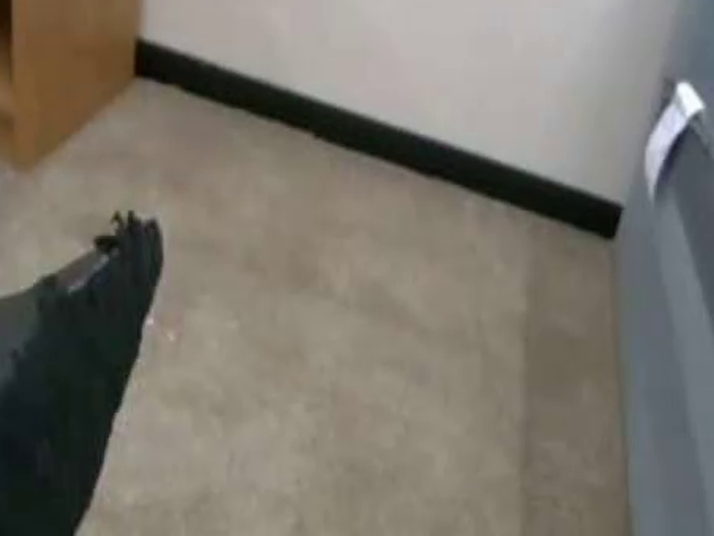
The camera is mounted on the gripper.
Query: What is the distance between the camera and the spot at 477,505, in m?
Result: around 0.768 m
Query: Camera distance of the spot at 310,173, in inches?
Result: around 46.3 in
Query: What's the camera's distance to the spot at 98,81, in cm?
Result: around 117.0 cm
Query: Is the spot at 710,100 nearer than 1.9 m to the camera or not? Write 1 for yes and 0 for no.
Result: 1
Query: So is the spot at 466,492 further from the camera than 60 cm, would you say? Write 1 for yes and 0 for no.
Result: 1
